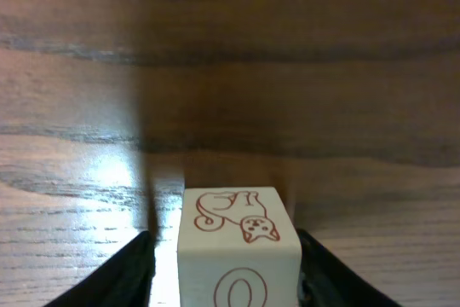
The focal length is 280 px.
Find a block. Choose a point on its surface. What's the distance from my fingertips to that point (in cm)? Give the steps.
Where the fingertips would meet: pixel (217, 254), depth ~ 9.5 cm
Block: pixel (238, 244), depth ~ 7.1 cm
Forward = object depth - fingertip depth = 7.1 - 9.5 = -2.4 cm
Right of the fingertips ~ 0.6 cm
Down from the fingertips ~ -1.1 cm
Distance = sqrt(forward**2 + right**2 + down**2) = sqrt((-2.4)**2 + 0.6**2 + (-1.1)**2) = 2.7 cm
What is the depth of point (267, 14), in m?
0.07
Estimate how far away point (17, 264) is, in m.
0.10
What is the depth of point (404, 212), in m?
0.10
